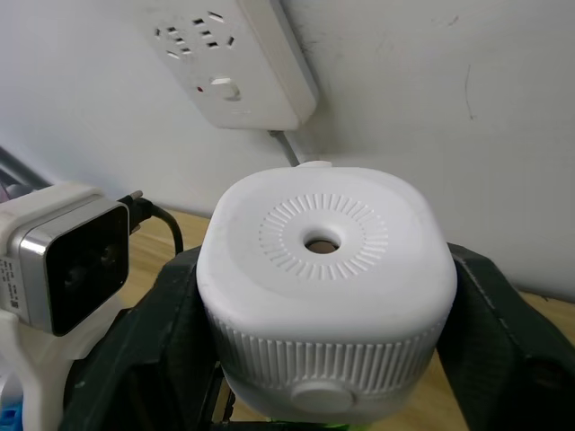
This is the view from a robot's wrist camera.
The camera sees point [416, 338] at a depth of 65mm.
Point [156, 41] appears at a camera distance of 205mm.
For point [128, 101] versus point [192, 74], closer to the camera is point [192, 74].
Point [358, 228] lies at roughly 84mm from the camera.
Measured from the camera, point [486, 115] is 171mm away.
